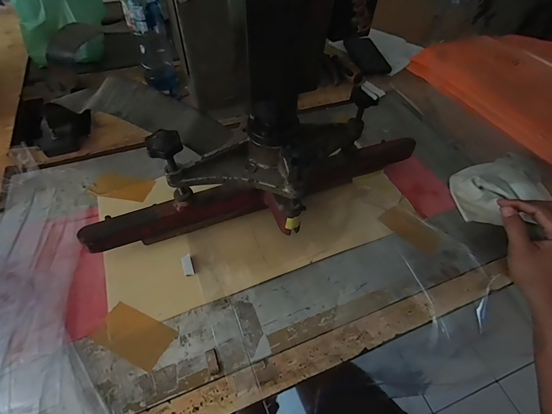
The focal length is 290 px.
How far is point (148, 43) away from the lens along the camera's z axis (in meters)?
0.563

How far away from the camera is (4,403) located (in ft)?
0.910

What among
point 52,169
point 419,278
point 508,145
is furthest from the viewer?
point 508,145

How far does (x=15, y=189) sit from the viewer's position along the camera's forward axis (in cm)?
45.1

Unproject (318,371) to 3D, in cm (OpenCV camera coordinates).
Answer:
(4.7, 18.3, 31.9)

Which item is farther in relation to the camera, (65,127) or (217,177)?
(65,127)

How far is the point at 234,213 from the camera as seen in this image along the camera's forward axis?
407 millimetres

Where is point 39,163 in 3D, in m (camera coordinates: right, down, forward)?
(-0.401, -0.074, 0.485)

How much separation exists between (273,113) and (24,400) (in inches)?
14.69

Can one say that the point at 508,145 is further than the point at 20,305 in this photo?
Yes

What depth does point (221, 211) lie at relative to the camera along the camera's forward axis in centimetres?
39.3

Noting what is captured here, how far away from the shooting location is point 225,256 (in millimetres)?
390

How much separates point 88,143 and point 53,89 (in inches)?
6.60

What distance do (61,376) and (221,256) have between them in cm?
20.4

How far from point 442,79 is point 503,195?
331 millimetres

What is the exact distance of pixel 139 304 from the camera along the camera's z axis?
13.85 inches

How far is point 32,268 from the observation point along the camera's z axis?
14.29 inches

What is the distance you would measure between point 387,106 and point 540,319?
1.490ft

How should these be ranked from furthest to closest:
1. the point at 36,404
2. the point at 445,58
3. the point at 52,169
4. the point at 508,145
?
the point at 445,58 → the point at 508,145 → the point at 52,169 → the point at 36,404

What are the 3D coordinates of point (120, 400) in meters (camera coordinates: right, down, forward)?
(-0.159, 0.197, 0.293)

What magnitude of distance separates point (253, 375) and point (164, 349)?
0.343 feet

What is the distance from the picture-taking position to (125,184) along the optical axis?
46.8 centimetres

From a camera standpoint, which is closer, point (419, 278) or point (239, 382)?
point (239, 382)
